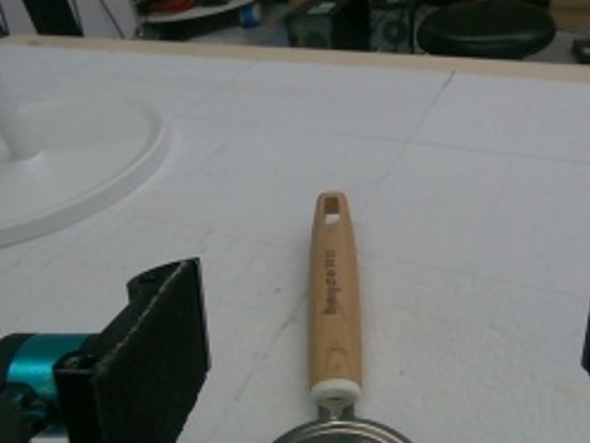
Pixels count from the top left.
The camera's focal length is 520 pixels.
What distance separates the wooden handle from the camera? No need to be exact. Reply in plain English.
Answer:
Approximately 8 inches.
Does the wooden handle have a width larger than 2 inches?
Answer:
nope
